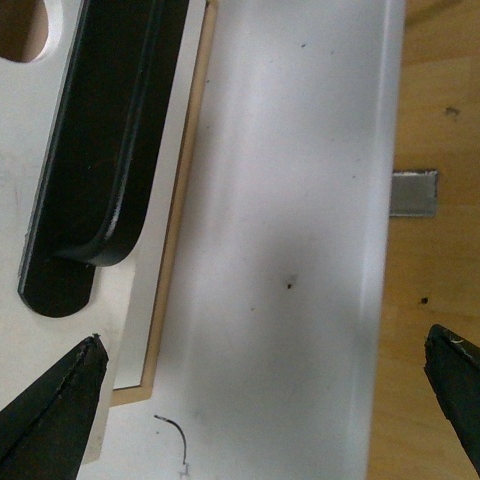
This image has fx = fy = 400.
Compute the lateral displacement of the handle from the center of the fingertips.
Left by 5.2 cm
From the tips of the fingers, how far forward along the approach axis is the handle?
Approximately 5.7 cm
I want to point straight at the handle. In my camera view, up or down?
Up
